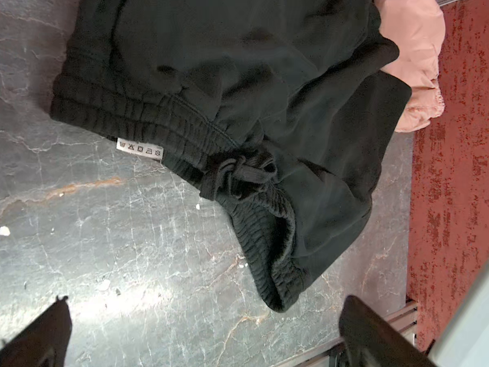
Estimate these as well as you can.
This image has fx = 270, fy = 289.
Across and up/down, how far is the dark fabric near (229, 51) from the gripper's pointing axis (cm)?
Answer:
Right: 2.7 centimetres; up: 5.3 centimetres
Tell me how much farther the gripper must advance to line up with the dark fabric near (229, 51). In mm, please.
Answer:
226 millimetres
